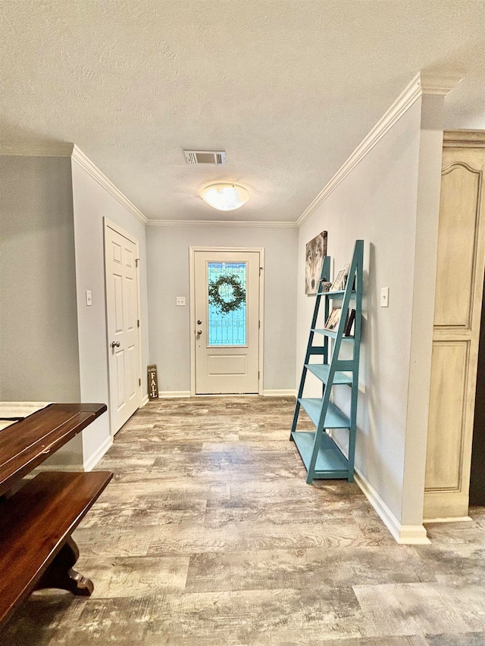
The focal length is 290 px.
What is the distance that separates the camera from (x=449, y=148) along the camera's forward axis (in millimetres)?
1488

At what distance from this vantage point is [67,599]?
3.96ft

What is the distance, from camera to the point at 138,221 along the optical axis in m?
3.36

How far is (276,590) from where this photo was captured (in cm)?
124

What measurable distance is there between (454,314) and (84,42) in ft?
6.99

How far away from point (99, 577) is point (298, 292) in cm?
319

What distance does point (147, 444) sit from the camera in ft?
8.29

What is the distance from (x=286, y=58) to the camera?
4.04 feet

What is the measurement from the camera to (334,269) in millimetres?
2457

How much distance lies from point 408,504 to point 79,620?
1565 millimetres

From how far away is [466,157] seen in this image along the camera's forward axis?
149 centimetres

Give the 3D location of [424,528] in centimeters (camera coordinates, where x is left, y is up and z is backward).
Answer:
(-98, -111, -154)

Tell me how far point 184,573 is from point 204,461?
94 centimetres

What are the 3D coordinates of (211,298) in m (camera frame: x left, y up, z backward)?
(0.41, 0.33, -3.73)

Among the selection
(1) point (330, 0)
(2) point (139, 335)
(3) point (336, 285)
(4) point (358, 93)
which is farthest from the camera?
(2) point (139, 335)

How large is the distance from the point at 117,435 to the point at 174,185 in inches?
93.1

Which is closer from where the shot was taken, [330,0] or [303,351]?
[330,0]

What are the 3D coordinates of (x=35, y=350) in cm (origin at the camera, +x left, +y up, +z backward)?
(146, -19, -201)

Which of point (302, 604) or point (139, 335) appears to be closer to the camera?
point (302, 604)

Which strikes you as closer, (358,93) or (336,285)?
(358,93)

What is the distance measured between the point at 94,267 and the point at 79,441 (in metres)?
1.31

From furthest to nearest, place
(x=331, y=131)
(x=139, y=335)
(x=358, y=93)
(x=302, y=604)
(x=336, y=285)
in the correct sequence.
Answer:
(x=139, y=335)
(x=336, y=285)
(x=331, y=131)
(x=358, y=93)
(x=302, y=604)

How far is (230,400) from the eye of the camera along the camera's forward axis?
3.68 m
